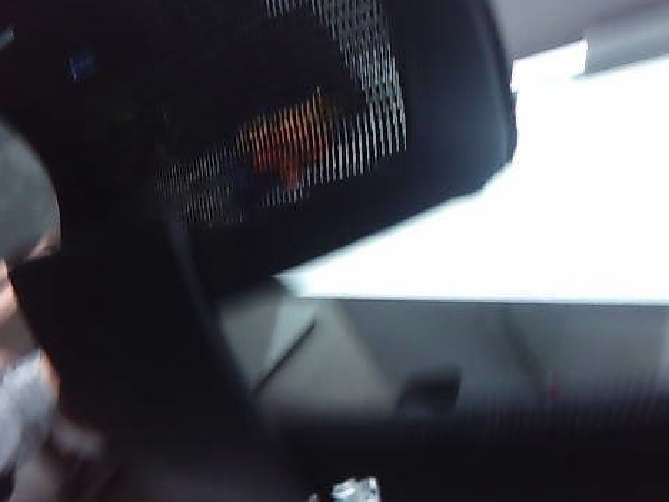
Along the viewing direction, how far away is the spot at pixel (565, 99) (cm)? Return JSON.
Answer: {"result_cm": 110.3}
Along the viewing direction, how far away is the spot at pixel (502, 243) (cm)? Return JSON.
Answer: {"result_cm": 78.7}
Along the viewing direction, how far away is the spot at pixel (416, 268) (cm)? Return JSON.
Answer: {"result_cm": 85.3}
